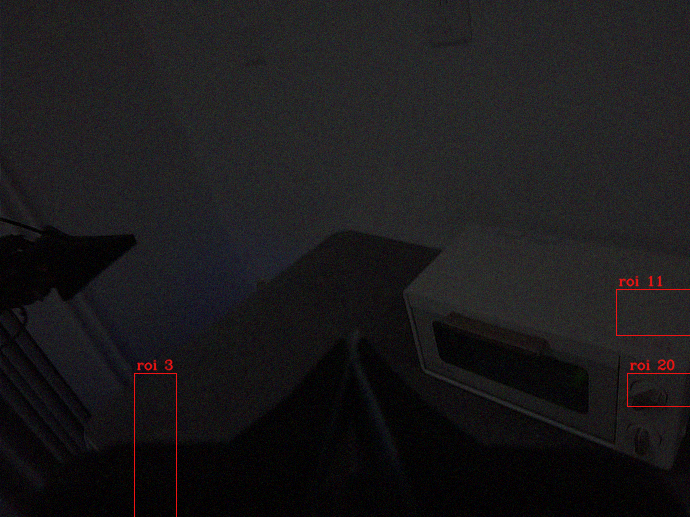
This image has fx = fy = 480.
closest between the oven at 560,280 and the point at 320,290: The oven at 560,280.
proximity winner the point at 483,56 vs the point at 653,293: The point at 653,293.
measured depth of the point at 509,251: 733 millimetres.
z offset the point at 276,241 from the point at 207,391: 639 millimetres.
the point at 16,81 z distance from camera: 1205 millimetres.
